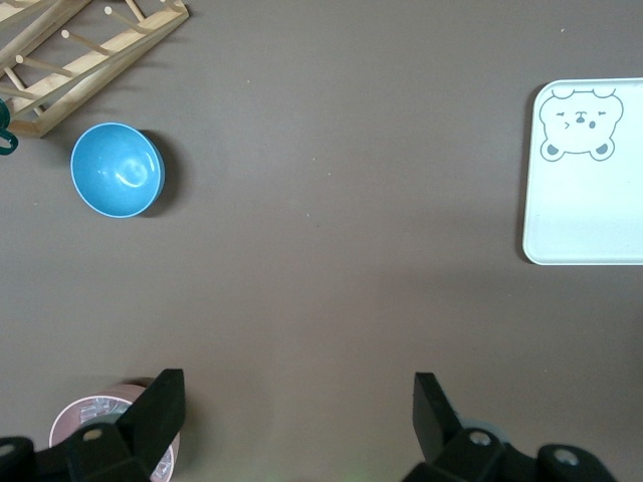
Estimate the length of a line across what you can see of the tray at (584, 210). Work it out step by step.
True size: about 26.9 cm
Edge pixels: (583, 80), (583, 264)
Size in the image = 264 - 80 = 184 px
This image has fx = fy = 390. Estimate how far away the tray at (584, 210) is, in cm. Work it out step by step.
Distance from the camera = focal length * true size / size in the image = 390 * 26.9 / 184 = 57.0 cm
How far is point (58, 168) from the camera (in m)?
0.613
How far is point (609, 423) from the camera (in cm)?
63.8
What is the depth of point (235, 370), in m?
0.659
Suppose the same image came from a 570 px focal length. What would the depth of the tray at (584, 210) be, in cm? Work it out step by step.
Distance from the camera = focal length * true size / size in the image = 570 * 26.9 / 184 = 83.3 cm
